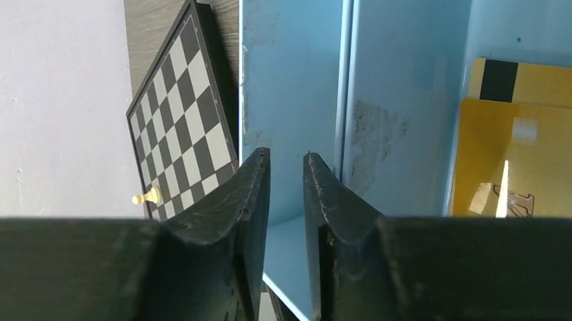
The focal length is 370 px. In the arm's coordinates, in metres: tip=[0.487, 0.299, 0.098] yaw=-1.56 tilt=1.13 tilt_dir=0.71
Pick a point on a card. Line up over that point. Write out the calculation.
Card: at (534, 150)
Where the gripper would land: (394, 141)
Offset right in the picture ≈ 0.064 m
Offset up in the picture ≈ 0.006 m (measured in the arm's xy plane; from this camera angle, the point appears below the landing spot)
Picture right, in the arm's axes = (cos(yaw), sin(yaw)) = (cos(-1.56), sin(-1.56)) = (0.011, -1.000)
Picture up, in the arm's axes = (-sin(yaw), cos(yaw)) = (1.000, 0.011)
Move = offset right × picture right + offset up × picture up = 0.064 × (0.011, -1.000) + 0.006 × (1.000, 0.011) = (0.007, -0.064) m
New position = tip + move = (0.487, 0.299) + (0.007, -0.064) = (0.494, 0.235) m
Distance to move = √(0.007² + (-0.064)²) = 0.064 m
Lined up to begin with (within 0.02 m)? 0.064 ≥ 0.02, so no
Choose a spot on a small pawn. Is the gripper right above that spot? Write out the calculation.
Small pawn: at (152, 197)
Where the gripper would land: (394, 141)
Offset right in the picture ≈ -0.366 m
Offset up in the picture ≈ -0.127 m
Picture right, in the arm's axes = (cos(yaw), sin(yaw)) = (cos(-1.56), sin(-1.56)) = (0.011, -1.000)
Picture up, in the arm's axes = (-sin(yaw), cos(yaw)) = (1.000, 0.011)
Move = offset right × picture right + offset up × picture up = -0.366 × (0.011, -1.000) + (-0.127) × (1.000, 0.011) = (-0.131, 0.365) m
New position = tip + move = (0.487, 0.299) + (-0.131, 0.365) = (0.356, 0.664) m
Distance to move = √((-0.131)² + 0.365²) = 0.388 m
Lined up (within 0.02 m)? 0.388 ≥ 0.02, so no
